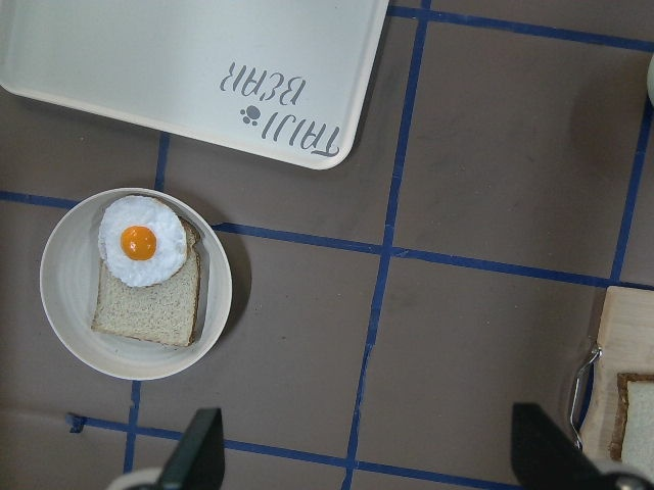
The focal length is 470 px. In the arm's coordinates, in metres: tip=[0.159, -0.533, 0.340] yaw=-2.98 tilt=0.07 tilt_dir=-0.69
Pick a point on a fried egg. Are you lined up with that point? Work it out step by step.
Fried egg: pixel (141, 237)
Going straight down, the gripper lands at: (355, 285)
Offset right in the picture ≈ -0.214 m
Offset up in the picture ≈ 0.056 m
Picture right, in the arm's axes = (cos(yaw), sin(yaw)) = (cos(-2.98), sin(-2.98)) = (-0.987, -0.161)
Picture up, in the arm's axes = (-sin(yaw), cos(yaw)) = (0.161, -0.987)
Move = offset right × picture right + offset up × picture up = -0.214 × (-0.987, -0.161) + 0.056 × (0.161, -0.987) = (0.220, -0.021) m
Target = tip + move = (0.159, -0.533) + (0.220, -0.021) = (0.379, -0.554) m
Length of the move = √(0.220² + (-0.021)²) = 0.221 m
Lined up (within 0.02 m)? 0.221 ≥ 0.02, so no
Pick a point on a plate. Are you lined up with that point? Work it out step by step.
Plate: pixel (72, 255)
Going straight down, the gripper lands at: (355, 285)
Offset right in the picture ≈ -0.300 m
Offset up in the picture ≈ 0.037 m
Picture right, in the arm's axes = (cos(yaw), sin(yaw)) = (cos(-2.98), sin(-2.98)) = (-0.987, -0.161)
Picture up, in the arm's axes = (-sin(yaw), cos(yaw)) = (0.161, -0.987)
Move = offset right × picture right + offset up × picture up = -0.300 × (-0.987, -0.161) + 0.037 × (0.161, -0.987) = (0.302, 0.012) m
Target = tip + move = (0.159, -0.533) + (0.302, 0.012) = (0.461, -0.521) m
Length of the move = √(0.302² + 0.012²) = 0.302 m
Lined up (within 0.02 m)? 0.302 ≥ 0.02, so no
